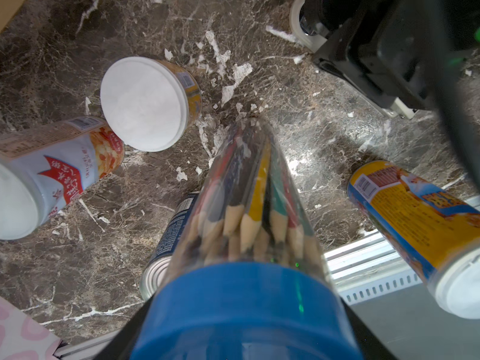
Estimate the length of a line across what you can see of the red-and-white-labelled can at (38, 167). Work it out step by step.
Physical size ≈ 6.9 cm
Edges: (30, 129), (50, 217)
Size in the image = √((50 - 30)² + (217 - 129)²) = 90 px
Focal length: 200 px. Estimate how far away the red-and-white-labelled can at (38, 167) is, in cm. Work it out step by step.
Distance = focal length × physical size / size in the image = 200 × 6.9 / 90 = 15.3 cm
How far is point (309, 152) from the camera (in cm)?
24.8
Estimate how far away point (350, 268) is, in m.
0.324
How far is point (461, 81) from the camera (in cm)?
21.6
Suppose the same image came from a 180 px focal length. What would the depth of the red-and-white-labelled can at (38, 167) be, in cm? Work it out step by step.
Distance = focal length × physical size / size in the image = 180 × 6.9 / 90 = 13.8 cm
